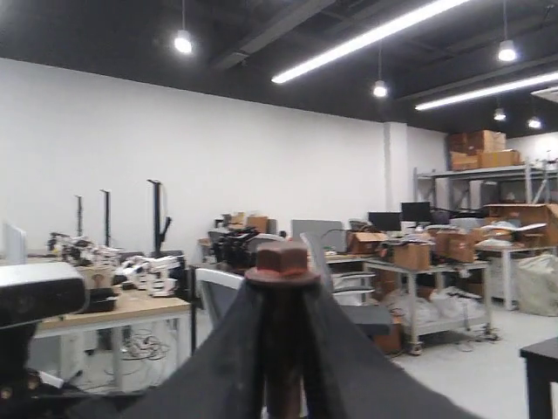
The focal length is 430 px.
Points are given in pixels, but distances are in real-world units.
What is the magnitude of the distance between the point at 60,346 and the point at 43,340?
0.120 m

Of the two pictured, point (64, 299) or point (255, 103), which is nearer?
point (64, 299)

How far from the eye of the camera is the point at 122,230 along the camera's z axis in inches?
184.39

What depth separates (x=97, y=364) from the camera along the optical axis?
10.843 feet

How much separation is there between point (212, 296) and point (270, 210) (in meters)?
4.425

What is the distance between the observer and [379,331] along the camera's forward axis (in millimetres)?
2879

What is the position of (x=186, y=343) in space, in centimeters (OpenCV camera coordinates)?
(-44.5, 73.3, 204.6)

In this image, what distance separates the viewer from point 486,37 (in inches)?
216.68

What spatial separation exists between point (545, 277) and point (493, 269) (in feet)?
1.782

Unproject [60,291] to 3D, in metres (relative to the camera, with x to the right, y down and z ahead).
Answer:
(-0.119, 0.055, 0.233)

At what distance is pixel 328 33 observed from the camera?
5355 millimetres

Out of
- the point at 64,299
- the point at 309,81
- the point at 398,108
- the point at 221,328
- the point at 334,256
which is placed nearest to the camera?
the point at 221,328

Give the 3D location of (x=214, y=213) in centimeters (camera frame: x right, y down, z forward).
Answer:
(-80.1, 29.3, 528.0)

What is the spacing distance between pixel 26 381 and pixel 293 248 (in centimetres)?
18.4

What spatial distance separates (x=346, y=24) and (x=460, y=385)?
4055 mm

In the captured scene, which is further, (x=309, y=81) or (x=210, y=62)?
(x=309, y=81)

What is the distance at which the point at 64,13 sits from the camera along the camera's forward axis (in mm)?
4416

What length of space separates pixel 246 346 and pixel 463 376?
3.364 m

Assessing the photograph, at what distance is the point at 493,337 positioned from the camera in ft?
12.197

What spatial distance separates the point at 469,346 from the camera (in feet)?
11.670

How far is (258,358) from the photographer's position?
3.59 inches

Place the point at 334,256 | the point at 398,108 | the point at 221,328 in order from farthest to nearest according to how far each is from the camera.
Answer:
1. the point at 398,108
2. the point at 334,256
3. the point at 221,328

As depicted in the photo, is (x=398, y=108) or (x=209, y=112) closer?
(x=209, y=112)
